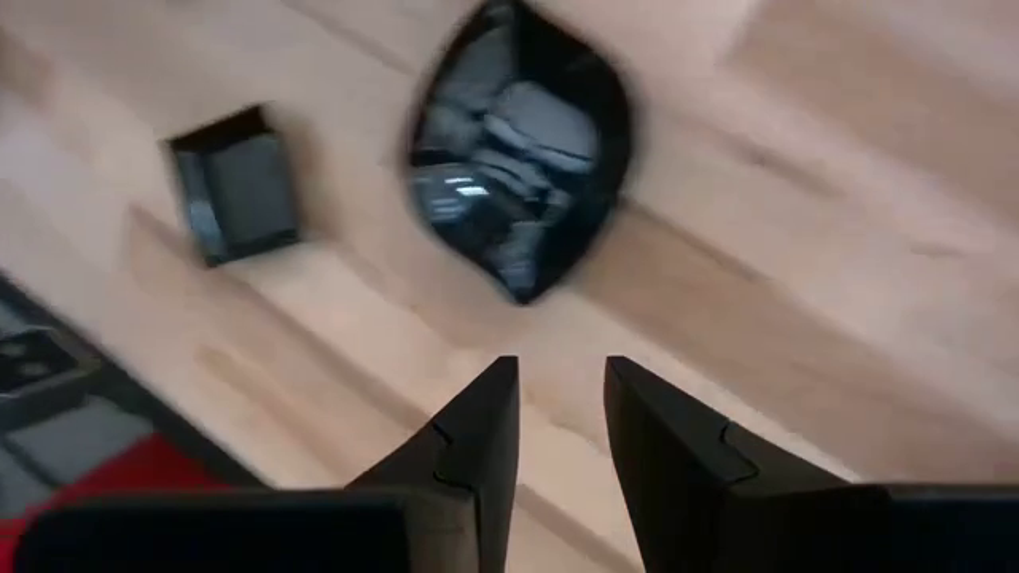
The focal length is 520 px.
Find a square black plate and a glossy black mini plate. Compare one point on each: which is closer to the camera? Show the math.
Square black plate: at (231, 161), depth ≈ 23.5 cm
Glossy black mini plate: at (521, 129), depth ≈ 18.3 cm
Depths: 18.3 < 23.5
Closer: glossy black mini plate
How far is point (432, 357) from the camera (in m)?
0.239
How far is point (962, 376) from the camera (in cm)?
18.1
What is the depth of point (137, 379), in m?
0.295
